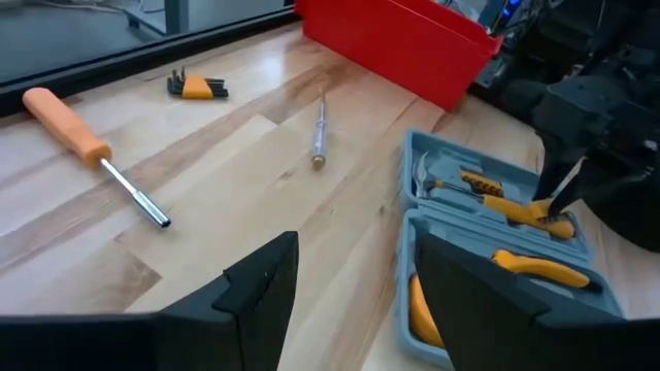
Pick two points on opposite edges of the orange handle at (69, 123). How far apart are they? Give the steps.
Real size ≈ 2.3 cm
Opposite edges: (56, 137), (78, 115)
Size in the image = √((78 - 56)² + (137 - 115)²) = 31 px
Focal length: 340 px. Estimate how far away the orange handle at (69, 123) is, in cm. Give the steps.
Distance from the camera = focal length · real size / size in the image = 340 · 2.3 / 31 = 25.2 cm
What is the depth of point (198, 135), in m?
0.32
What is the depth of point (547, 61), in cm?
49.7
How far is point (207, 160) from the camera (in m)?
0.30
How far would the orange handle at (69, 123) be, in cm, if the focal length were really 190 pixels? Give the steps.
Distance from the camera = focal length · real size / size in the image = 190 · 2.3 / 31 = 14.1 cm
